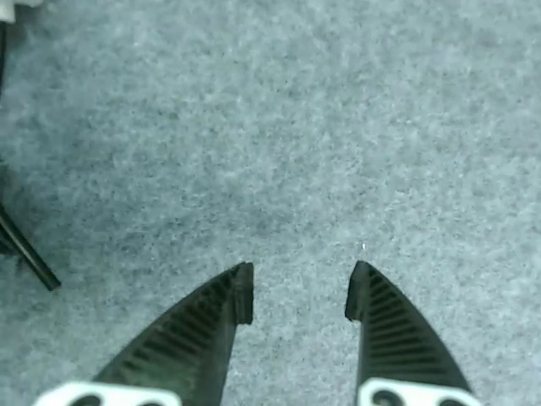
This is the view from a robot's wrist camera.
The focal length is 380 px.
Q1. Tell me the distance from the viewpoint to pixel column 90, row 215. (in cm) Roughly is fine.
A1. 15

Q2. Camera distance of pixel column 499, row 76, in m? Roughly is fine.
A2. 0.15

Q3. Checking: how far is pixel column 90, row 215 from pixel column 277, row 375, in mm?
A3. 102

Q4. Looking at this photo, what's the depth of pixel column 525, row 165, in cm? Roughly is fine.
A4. 15

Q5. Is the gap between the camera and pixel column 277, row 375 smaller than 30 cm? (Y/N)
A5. Y

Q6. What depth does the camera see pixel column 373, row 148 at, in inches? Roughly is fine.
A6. 6

